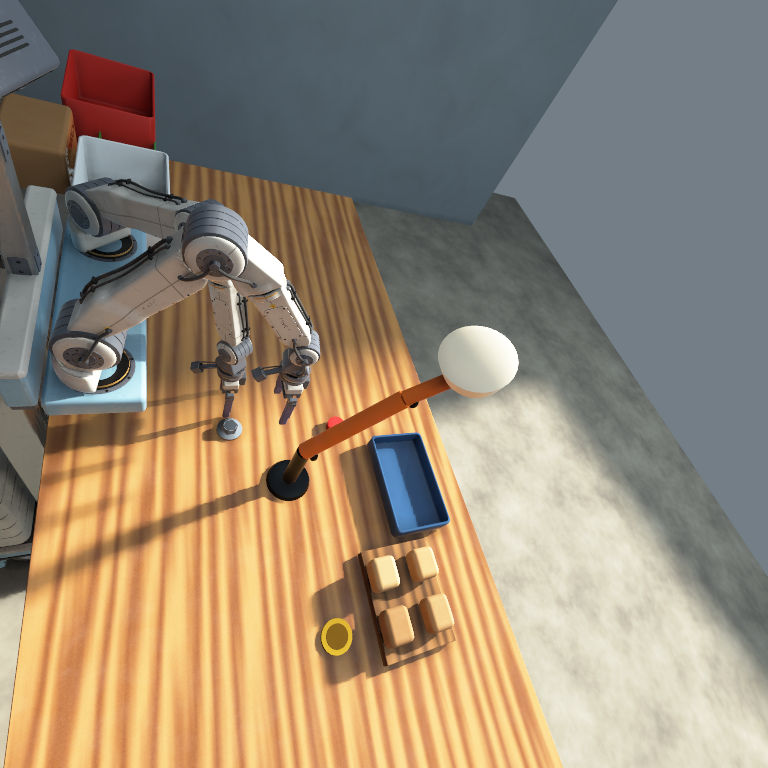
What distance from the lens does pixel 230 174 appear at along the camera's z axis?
182.8 centimetres

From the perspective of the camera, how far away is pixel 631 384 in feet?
12.119

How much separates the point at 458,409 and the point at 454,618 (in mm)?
1663

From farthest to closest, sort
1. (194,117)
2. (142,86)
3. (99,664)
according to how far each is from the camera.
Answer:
(194,117) > (142,86) > (99,664)

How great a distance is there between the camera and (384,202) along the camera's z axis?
368.5 cm

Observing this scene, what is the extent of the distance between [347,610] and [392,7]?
319.3 cm

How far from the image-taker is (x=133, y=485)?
1.011 m

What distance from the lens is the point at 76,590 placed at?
33.99 inches

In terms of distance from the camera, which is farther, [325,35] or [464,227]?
[464,227]

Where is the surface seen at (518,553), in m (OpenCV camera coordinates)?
(0.726, 0.915, 2.277)

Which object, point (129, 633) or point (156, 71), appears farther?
point (156, 71)

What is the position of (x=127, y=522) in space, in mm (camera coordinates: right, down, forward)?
(-587, 317, 964)

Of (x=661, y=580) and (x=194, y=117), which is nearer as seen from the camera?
(x=661, y=580)

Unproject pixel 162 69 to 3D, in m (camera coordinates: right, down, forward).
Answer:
(-1.305, -1.853, 2.483)

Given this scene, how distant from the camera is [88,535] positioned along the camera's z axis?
92.2cm

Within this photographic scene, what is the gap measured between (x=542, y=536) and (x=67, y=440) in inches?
90.10

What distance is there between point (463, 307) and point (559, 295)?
132.4 centimetres

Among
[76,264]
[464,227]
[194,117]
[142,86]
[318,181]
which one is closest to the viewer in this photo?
[76,264]

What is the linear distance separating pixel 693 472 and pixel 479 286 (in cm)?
225.0

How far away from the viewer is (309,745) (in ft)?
2.856

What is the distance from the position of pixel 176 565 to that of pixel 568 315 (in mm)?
3852

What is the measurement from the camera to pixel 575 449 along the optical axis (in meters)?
2.928

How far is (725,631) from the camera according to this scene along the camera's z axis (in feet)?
8.330
